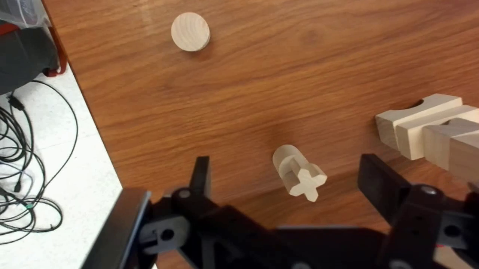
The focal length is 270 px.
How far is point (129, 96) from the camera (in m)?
0.252
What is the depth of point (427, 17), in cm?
24.2
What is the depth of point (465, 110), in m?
0.226
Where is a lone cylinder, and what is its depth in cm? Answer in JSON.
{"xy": [191, 31], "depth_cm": 20.9}
